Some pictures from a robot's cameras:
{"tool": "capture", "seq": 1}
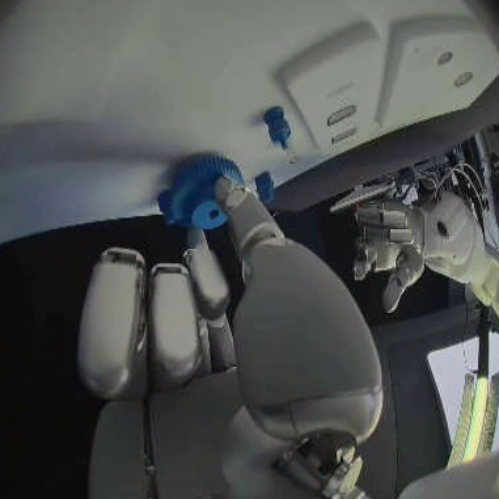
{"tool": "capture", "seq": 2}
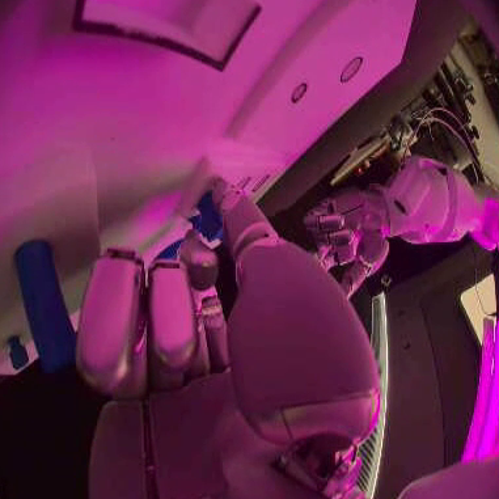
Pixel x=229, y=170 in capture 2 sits 12.7 centimeters from the camera.
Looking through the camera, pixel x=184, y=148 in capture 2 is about 8.1 centimeters away.
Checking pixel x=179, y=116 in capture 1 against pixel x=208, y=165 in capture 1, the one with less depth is pixel x=179, y=116 in capture 1.
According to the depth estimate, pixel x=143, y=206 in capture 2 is 9.2 centimeters from the camera.
